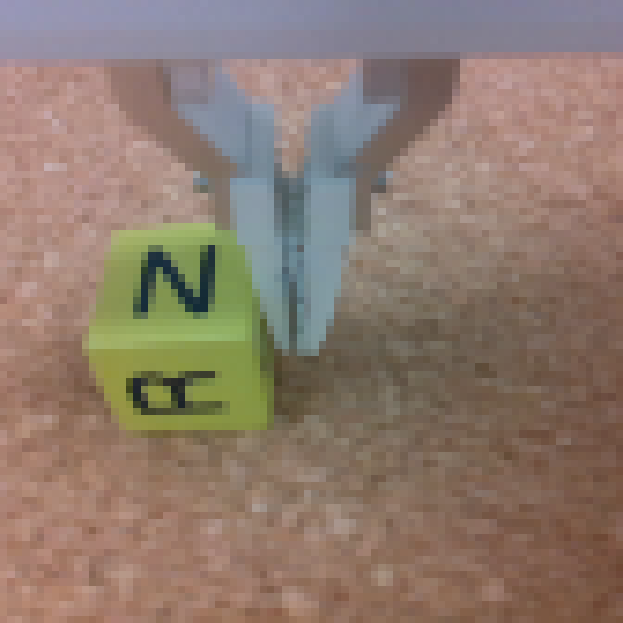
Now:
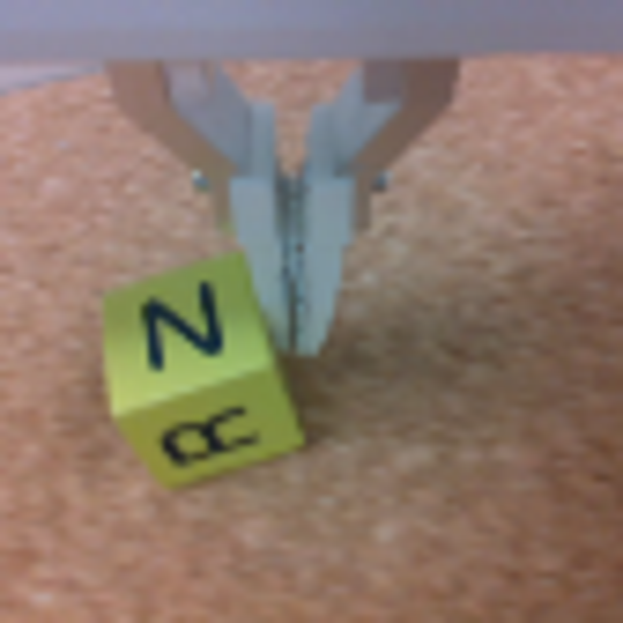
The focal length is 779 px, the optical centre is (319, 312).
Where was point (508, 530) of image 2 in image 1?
[105, 491]
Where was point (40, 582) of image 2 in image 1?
out of view
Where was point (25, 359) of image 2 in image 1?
out of view
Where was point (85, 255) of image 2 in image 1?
out of view
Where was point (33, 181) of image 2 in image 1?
out of view
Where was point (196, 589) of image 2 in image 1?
out of view
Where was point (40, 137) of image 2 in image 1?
out of view
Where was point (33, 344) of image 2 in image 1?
out of view
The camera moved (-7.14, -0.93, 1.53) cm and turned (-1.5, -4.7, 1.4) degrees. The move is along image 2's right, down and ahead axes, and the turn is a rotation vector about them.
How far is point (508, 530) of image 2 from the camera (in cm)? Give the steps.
Same point in image 1: (105, 491)
Lens distortion: small
With the camera's turn undone = (105, 491) rotated by (1.5, 4.7, -1.4) degrees = (177, 471)
Shift in x = 177 - 508 = -331 px
Pixels from centre = 177 - 319 = -142 px
Depth = (focal length * move right - pixels from centre * move ahead) / shift = (779 * (-7.14) - (-142) * 1.53) / (-331) = (-5562.06 - (-217.26)) / (-331) = -5344.8 / (-331) = 16.1 cm
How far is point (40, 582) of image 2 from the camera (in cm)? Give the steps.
Same point in image 1: out of view, so can't triangulate
Depth by eye: about 17.2 cm
